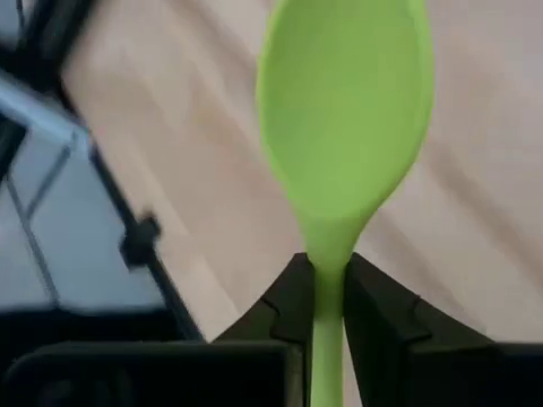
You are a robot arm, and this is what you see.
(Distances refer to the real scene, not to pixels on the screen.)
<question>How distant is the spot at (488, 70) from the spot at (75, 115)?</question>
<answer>Measured point to point, the spot at (75, 115) and the spot at (488, 70) are 16.0 inches apart.</answer>
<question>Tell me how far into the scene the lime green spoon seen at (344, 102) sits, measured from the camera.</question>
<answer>Measured from the camera, the lime green spoon seen at (344, 102) is 3.5 inches away.</answer>
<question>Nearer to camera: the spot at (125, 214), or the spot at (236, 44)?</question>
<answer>The spot at (125, 214) and the spot at (236, 44) differ in depth, and the closer of them is the spot at (236, 44).</answer>
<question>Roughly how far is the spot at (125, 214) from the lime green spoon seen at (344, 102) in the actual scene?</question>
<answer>Measured in 3D, the distance from the spot at (125, 214) to the lime green spoon seen at (344, 102) is 12.9 inches.</answer>
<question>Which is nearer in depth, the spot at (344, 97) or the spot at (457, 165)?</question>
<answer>Of the spot at (457, 165) and the spot at (344, 97), the one nearer the lens is the spot at (344, 97).</answer>
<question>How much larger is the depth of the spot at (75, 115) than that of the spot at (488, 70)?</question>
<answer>Compared with the spot at (488, 70), the spot at (75, 115) is farther from the lens by 8.7 inches.</answer>
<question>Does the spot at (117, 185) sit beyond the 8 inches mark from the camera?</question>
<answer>Yes</answer>
